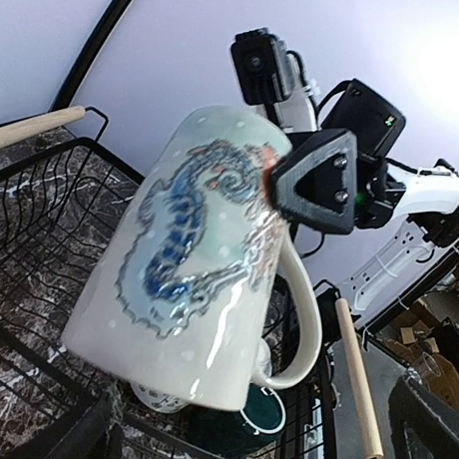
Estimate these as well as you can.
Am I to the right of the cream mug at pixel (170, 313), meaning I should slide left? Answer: Yes.
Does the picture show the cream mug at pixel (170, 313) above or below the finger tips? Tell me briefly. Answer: The cream mug at pixel (170, 313) appears above the finger tips in the picture.
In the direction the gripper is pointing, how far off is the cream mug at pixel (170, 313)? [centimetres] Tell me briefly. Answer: The approach-axis offset between the TCP and the cream mug at pixel (170, 313) is 3.6 centimetres.
